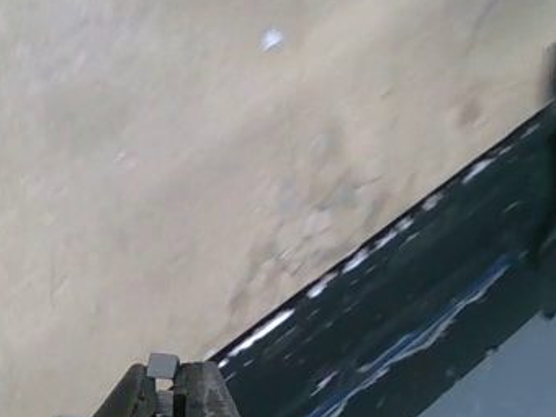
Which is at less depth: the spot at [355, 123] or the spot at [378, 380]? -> The spot at [355, 123]
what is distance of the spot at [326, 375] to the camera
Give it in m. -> ~0.294 metres
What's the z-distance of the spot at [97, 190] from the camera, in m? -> ~0.198 metres
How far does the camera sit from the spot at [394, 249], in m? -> ~0.290 metres
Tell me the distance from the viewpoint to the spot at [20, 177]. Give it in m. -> ~0.182 metres
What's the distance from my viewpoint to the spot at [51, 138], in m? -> ~0.184 metres
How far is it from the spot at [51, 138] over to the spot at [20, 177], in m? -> ~0.013 metres
